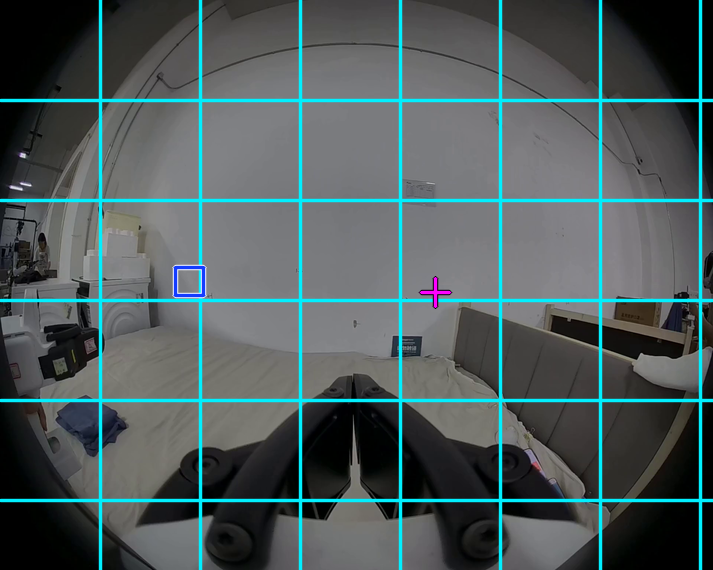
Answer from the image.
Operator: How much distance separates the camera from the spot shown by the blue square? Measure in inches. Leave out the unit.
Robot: 47
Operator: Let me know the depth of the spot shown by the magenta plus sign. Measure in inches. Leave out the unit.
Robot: 46
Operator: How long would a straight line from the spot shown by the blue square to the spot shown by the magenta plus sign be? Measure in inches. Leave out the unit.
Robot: 65
